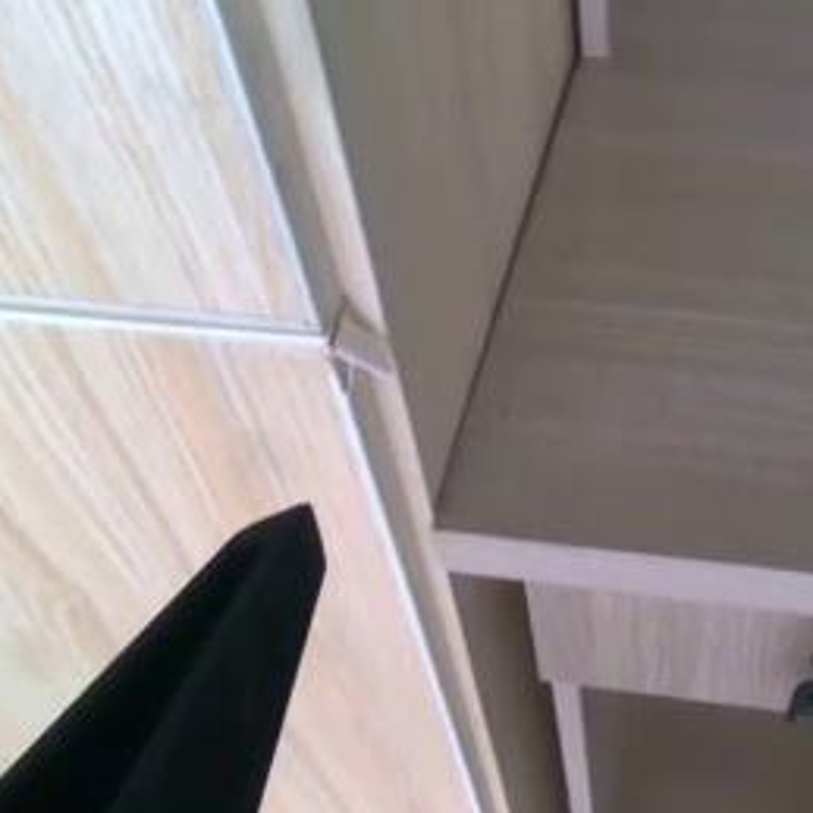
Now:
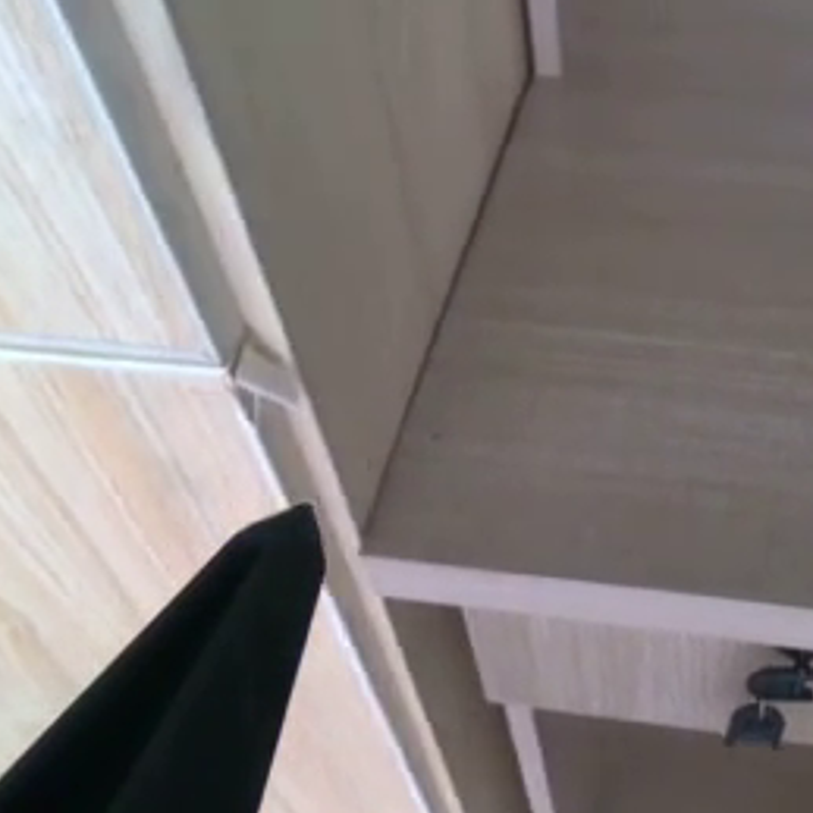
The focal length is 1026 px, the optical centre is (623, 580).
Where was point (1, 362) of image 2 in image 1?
[95, 332]
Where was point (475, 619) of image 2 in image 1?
[537, 595]
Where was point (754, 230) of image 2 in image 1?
[808, 210]
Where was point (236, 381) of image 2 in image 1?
[334, 350]
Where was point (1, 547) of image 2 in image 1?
[72, 522]
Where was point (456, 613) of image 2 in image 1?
[519, 588]
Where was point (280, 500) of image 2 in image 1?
[362, 475]
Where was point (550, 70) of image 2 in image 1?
[598, 51]
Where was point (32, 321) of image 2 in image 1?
[133, 289]
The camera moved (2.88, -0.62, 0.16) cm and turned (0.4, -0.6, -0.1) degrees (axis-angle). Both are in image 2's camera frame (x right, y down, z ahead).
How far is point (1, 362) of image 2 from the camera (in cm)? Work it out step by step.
Same point in image 1: (95, 332)
Lens distortion: too large to triangulate
Depth by eye ≈ 27.2 cm
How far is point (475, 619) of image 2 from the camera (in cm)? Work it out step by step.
Same point in image 1: (537, 595)
Lens distortion: small
With the camera's turn undone = (537, 595) rotated by (-0.4, 0.6, 0.1) degrees = (548, 602)
Disparity in x = 548 - 475 = 73 px
Pixels from centre = 548 - 623 = -75 px
Depth = (focal length × move right - pixels from centre × move ahead) / disparity = (1026 × 2.88 - (-75) × 0.16) / 73 = (2954.88 - (-12)) / 73 = 2966.88 / 73 = 40.6 cm
